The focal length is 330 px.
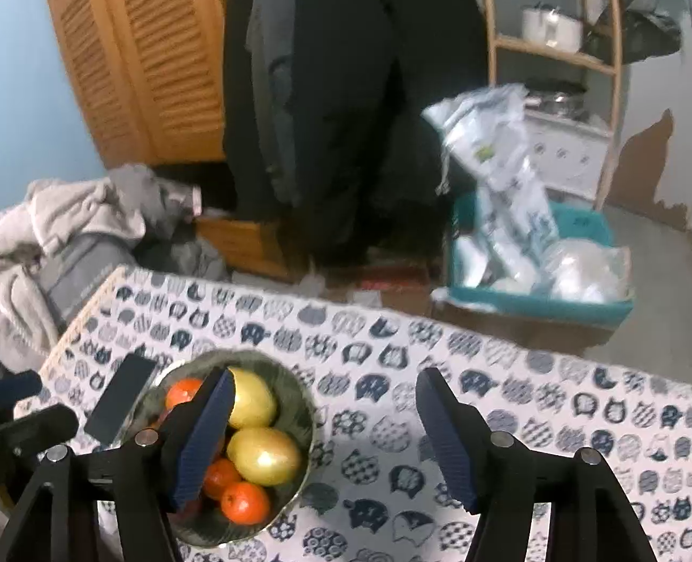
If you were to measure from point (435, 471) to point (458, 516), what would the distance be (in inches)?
2.20

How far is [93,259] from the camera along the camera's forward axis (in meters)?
0.523

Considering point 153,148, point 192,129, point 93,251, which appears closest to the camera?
point 93,251

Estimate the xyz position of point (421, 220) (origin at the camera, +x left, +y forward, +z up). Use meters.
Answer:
(-0.151, 0.641, 0.120)

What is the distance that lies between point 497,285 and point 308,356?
0.344 metres

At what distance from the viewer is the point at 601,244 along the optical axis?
526 mm

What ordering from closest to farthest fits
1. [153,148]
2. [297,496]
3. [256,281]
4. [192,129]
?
[297,496]
[192,129]
[153,148]
[256,281]

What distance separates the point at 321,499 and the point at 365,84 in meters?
0.547

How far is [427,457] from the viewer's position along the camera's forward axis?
0.972 feet

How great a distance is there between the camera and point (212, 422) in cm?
8.9

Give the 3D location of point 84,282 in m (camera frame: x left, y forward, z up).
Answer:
(0.521, 0.509, 0.000)

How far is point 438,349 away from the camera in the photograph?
0.376m

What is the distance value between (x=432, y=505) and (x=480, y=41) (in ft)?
2.548

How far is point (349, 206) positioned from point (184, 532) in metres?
0.565

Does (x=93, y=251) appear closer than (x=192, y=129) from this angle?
Yes

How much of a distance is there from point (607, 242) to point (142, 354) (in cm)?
87.4

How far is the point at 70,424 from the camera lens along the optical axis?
103 mm

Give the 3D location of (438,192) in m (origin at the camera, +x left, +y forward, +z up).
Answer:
(-0.148, 0.500, 0.141)

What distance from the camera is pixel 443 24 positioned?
441mm

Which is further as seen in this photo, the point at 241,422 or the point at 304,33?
the point at 304,33

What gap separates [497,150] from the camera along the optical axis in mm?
481

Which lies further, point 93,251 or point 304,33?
point 93,251

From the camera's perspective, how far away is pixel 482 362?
360 mm
